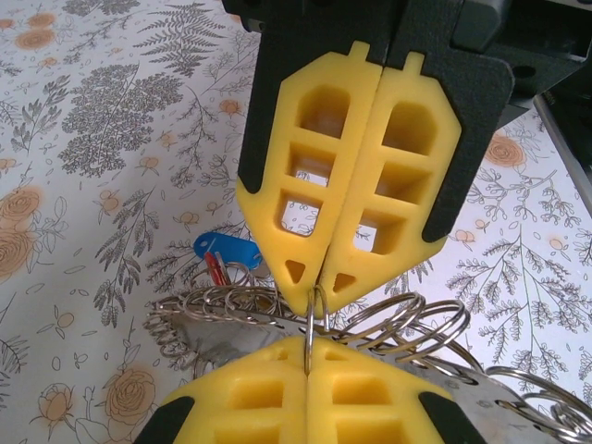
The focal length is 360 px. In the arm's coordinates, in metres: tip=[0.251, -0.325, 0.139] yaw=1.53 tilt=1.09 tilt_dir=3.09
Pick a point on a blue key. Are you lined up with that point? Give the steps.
Blue key: pixel (233, 249)
Where the gripper would land, going straight down: (304, 423)
Offset right in the picture ~ -0.046 m
Offset up in the picture ~ 0.105 m
Picture right, in the arm's axes = (cos(yaw), sin(yaw)) = (cos(1.53), sin(1.53)) = (0.041, 0.999)
Picture up, in the arm's axes = (-sin(yaw), cos(yaw)) = (-0.999, 0.041)
Move = offset right * picture right + offset up * picture up = -0.046 * (0.041, 0.999) + 0.105 * (-0.999, 0.041) = (-0.107, -0.042) m
Goal = tip + move = (0.251, -0.325) + (-0.107, -0.042) = (0.144, -0.367) m
Length of the move = sqrt((-0.107)**2 + (-0.042)**2) = 0.115 m
Lined up (within 0.02 m)? 0.115 >= 0.02, so no
